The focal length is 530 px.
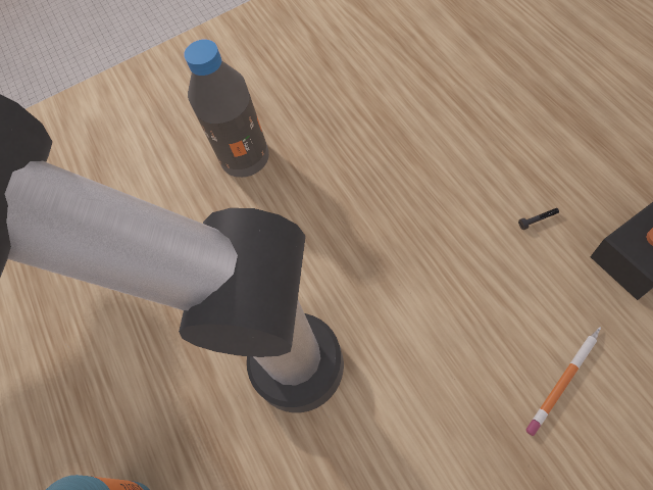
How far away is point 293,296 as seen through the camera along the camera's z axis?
294 millimetres

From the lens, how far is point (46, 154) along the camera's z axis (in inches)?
9.80

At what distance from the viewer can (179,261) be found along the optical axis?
10.29 inches

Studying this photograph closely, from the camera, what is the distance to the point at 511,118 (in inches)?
22.73

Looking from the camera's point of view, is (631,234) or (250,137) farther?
(250,137)

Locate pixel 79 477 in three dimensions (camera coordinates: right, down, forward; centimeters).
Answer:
(-17.4, 16.3, 37.1)

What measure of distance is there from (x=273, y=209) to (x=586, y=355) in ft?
1.07

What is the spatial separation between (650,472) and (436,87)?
0.43m

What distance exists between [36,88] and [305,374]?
1.94 meters

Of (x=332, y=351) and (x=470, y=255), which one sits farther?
(x=470, y=255)

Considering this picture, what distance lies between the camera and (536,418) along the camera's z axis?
1.418 ft

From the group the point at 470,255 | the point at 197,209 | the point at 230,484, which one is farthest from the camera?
the point at 197,209

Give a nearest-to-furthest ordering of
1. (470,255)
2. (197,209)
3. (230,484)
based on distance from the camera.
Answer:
(230,484)
(470,255)
(197,209)

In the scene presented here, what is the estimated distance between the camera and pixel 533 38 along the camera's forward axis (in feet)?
2.06

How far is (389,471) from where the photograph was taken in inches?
17.04

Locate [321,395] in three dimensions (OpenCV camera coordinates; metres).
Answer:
(-0.004, 0.124, 0.435)

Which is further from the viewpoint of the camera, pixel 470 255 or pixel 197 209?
pixel 197 209

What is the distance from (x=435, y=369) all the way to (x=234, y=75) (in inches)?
12.73

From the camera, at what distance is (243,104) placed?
500 mm

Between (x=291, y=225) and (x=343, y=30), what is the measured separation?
17.78 inches

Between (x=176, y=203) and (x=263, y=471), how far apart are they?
29.3cm

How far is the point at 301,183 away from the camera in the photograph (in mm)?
570

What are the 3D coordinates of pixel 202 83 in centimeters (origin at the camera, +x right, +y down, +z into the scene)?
(-11.1, -14.5, 47.2)
